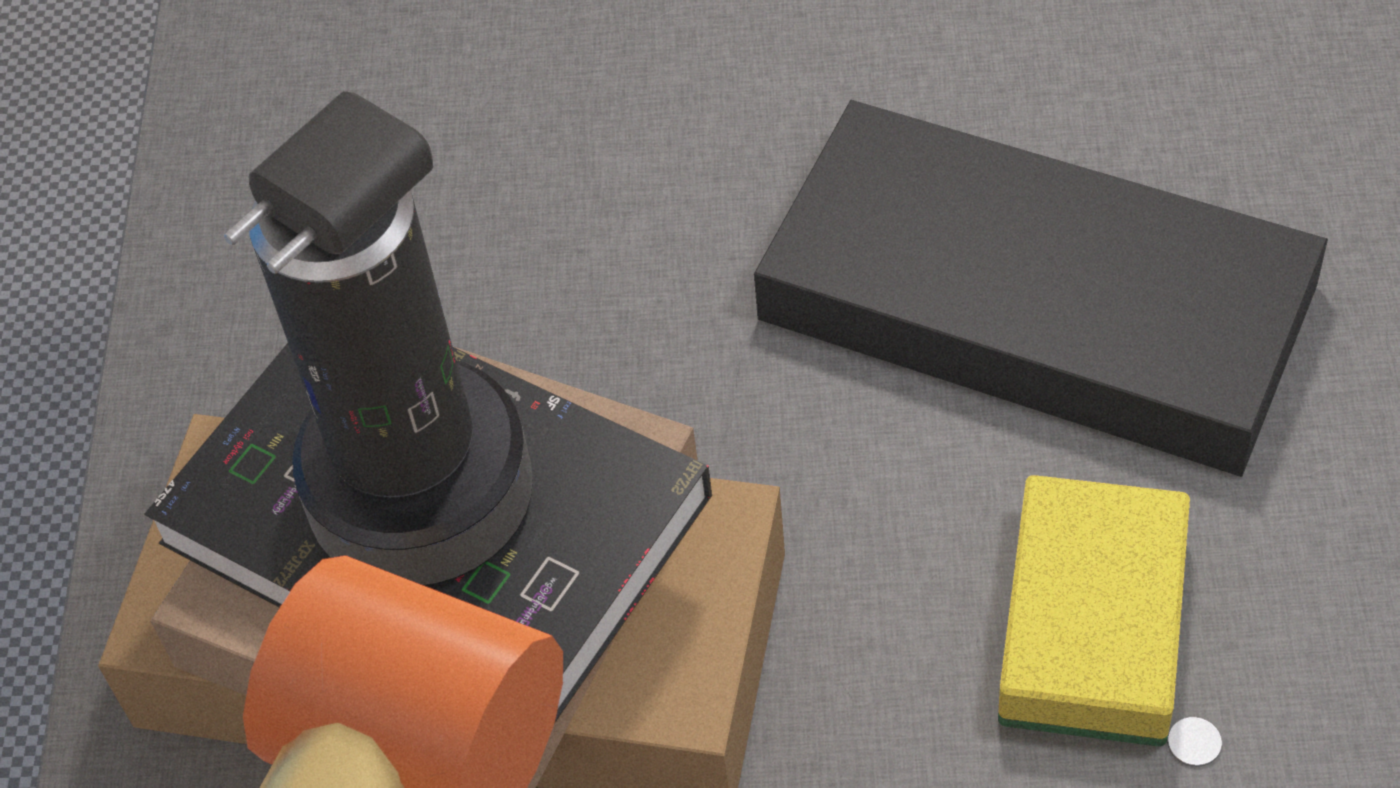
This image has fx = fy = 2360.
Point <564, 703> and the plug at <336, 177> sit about twenty-three centimetres from each other.
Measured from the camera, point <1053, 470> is one hundred one centimetres away.
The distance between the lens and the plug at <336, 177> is seventy-three centimetres.
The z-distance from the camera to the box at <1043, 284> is one hundred two centimetres.
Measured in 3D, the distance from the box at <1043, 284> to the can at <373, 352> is thirty-six centimetres.
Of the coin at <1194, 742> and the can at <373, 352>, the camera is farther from the coin.
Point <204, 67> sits one hundred eighteen centimetres from the camera.
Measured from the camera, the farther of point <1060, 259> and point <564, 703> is point <1060, 259>.
